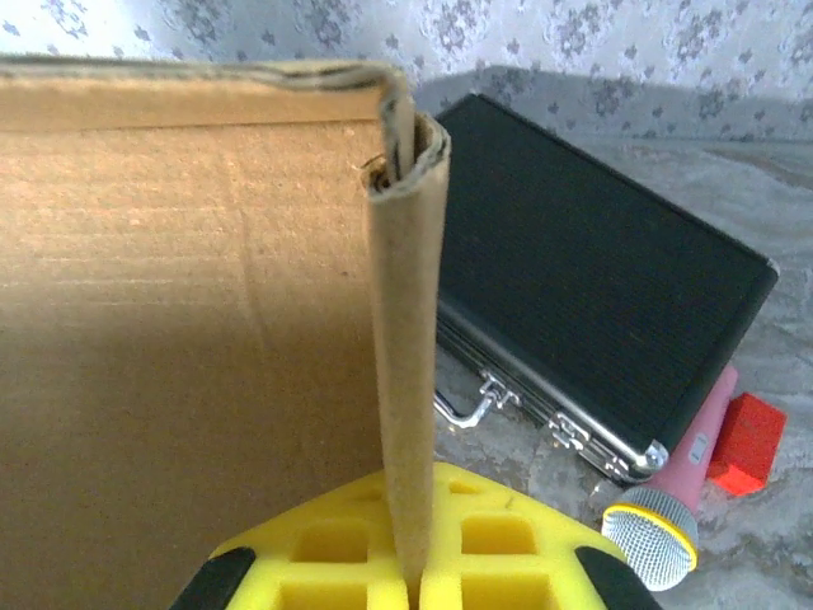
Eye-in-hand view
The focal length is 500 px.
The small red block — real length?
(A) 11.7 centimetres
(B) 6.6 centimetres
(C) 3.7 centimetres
B
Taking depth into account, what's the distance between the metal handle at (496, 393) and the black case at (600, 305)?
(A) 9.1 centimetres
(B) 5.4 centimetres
A
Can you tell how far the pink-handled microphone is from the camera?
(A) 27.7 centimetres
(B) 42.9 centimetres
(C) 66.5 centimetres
A
